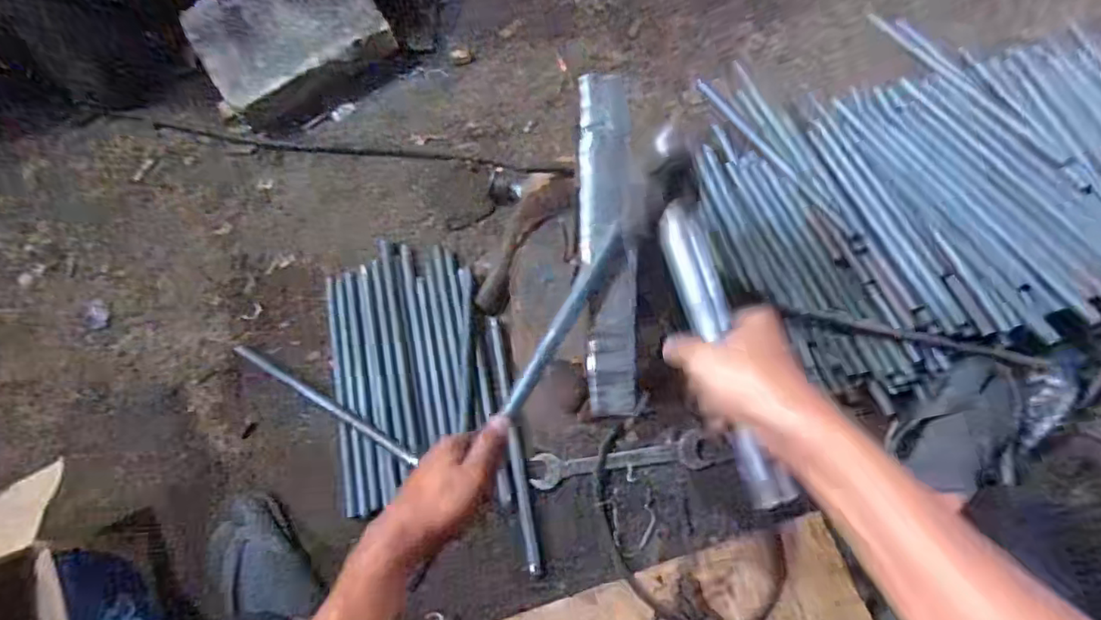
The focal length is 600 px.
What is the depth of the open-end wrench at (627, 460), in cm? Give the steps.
Edge pixels: (532, 486), (718, 456)
Physical span across the line of sight ~ 24.7 cm
Span in the image = sqrt((718 - 532)**2 + (486 - 456)**2) = 188 px
Distance from the camera = focal length * physical span / span in the image = 600 * 24.7 / 188 = 78.8 cm
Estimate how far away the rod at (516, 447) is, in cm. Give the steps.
Edge pixels: (492, 318), (538, 577)
Physical span across the line of sight ~ 35.1 cm
Span in the image = sqrt((538 - 492)**2 + (577 - 318)**2) = 263 px
Distance from the camera = focal length * physical span / span in the image = 600 * 35.1 / 263 = 80.1 cm
